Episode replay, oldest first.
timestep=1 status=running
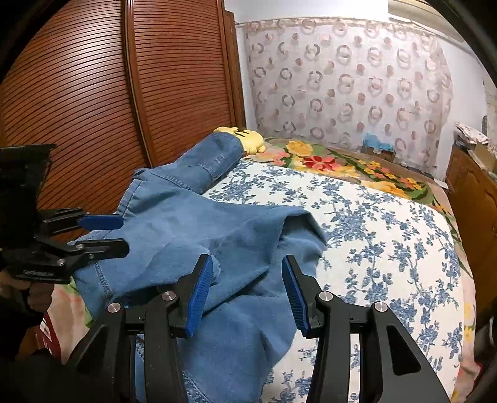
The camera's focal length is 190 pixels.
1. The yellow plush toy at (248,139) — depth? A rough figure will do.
Roughly 1.25 m from the viewpoint.
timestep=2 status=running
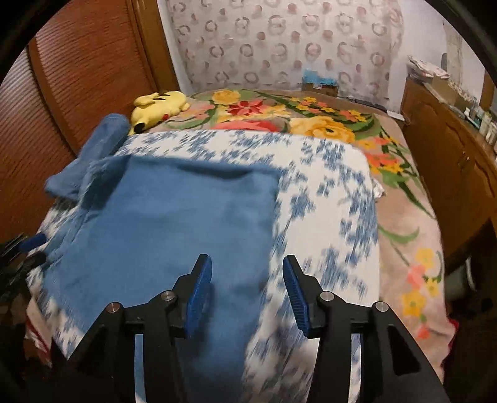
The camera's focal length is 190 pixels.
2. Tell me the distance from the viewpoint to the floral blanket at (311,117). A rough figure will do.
0.88 m.
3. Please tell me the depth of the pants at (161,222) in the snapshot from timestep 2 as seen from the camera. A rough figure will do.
I'd estimate 0.19 m.
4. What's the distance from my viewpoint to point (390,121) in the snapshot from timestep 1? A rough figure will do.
It's roughly 1.41 m from the lens.
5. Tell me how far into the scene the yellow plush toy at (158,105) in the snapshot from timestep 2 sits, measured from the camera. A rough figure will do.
I'd say 0.91 m.
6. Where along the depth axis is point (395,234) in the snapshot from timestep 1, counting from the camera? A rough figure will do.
Somewhere near 0.33 m.
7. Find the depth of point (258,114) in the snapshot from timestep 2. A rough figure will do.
The depth is 0.93 m.
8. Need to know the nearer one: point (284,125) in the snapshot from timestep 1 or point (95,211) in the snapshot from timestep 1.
Should be point (95,211) in the snapshot from timestep 1.
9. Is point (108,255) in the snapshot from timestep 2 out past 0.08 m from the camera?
Yes
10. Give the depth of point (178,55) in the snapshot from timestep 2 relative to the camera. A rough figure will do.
Point (178,55) in the snapshot from timestep 2 sits about 1.50 m away.
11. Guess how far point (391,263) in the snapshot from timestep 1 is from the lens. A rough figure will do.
Somewhere near 0.27 m.
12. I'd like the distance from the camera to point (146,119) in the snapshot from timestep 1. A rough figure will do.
I'd estimate 0.76 m.
